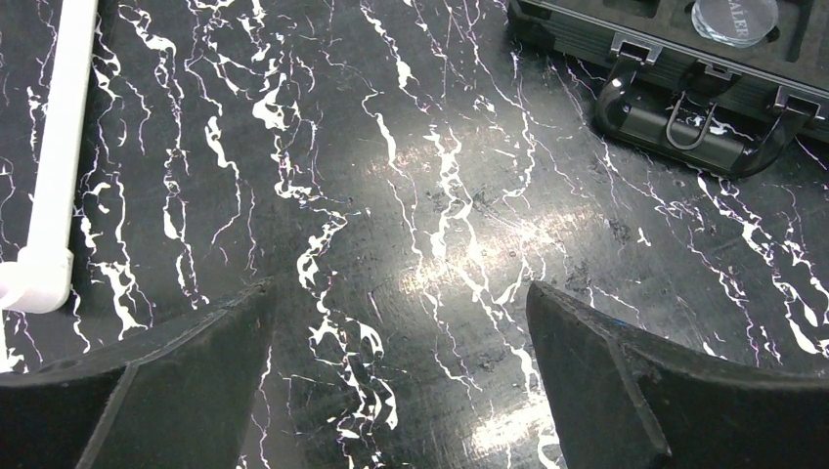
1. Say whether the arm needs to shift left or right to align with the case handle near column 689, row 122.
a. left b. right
b. right
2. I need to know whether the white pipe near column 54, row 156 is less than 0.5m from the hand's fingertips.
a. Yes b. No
a. Yes
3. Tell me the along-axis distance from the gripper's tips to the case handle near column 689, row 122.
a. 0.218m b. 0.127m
a. 0.218m
